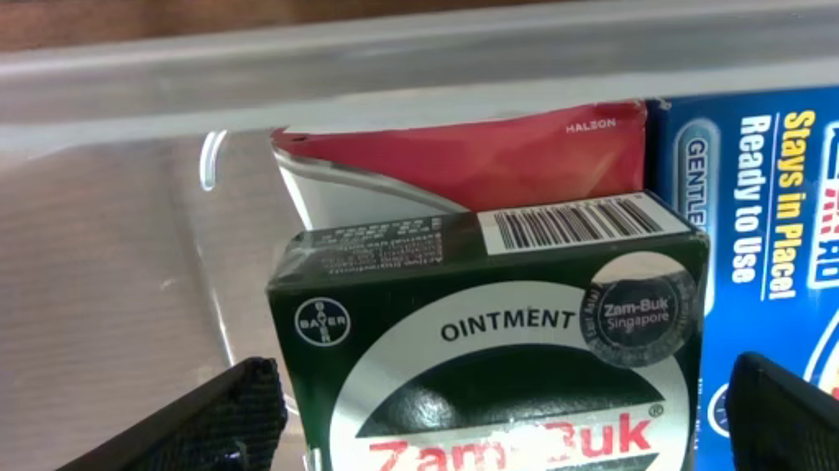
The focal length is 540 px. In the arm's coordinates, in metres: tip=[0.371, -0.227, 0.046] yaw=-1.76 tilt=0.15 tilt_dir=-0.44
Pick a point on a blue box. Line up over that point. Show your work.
Blue box: pixel (821, 176)
Spot straight below the gripper: (486, 383)
Gap right in the image: about 0.067 m
Gap up in the image: about 0.033 m
Image right, in the arm's axes = (cos(yaw), sin(yaw)) = (cos(-1.76), sin(-1.76)) = (-0.188, -0.982)
Image up, in the arm's axes = (-sin(yaw), cos(yaw)) = (0.982, -0.188)
Move = gap right * image right + gap up * image up = 0.067 * (-0.188, -0.982) + 0.033 * (0.982, -0.188) = (0.020, -0.072) m
Target = tip + move = (0.371, -0.227) + (0.020, -0.072) = (0.391, -0.299) m
Length of the move = sqrt(0.020^2 + (-0.072)^2) = 0.075 m
Lined up to begin with (within 0.02 m)? 0.075 >= 0.02, so no
